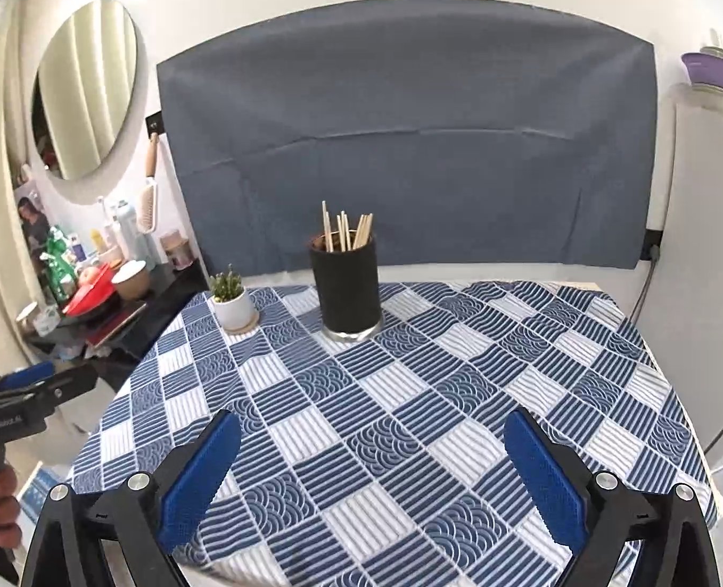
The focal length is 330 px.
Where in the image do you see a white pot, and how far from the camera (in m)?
(235, 305), 0.570 m

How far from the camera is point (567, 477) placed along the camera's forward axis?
0.064 metres

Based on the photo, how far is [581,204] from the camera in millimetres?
601

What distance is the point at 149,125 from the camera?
616 millimetres

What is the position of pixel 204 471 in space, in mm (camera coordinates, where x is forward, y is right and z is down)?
(79, -48, 52)

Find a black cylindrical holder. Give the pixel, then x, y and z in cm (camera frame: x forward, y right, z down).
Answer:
(346,290), at (50.5, -2.3, -0.5)

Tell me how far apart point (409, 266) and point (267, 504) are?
57.6cm

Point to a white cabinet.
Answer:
[715, 286]

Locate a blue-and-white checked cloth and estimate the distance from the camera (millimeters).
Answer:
(422, 393), 431 millimeters

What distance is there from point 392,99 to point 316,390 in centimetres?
54.6

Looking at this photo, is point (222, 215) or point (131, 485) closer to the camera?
point (131, 485)

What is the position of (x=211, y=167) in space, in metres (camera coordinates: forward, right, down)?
(0.670, -0.350, -0.300)

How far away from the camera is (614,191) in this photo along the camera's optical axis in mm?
565

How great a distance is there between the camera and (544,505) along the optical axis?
7.0cm

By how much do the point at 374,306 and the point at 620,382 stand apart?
0.429 m

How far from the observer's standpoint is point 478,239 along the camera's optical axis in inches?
27.12

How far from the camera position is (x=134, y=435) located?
1.280 ft

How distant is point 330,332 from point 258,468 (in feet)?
0.884

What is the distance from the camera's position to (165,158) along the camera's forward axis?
0.664 metres

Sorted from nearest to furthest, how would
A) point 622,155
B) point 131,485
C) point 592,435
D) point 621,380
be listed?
point 131,485 < point 592,435 < point 621,380 < point 622,155

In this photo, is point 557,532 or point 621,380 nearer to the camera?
point 557,532
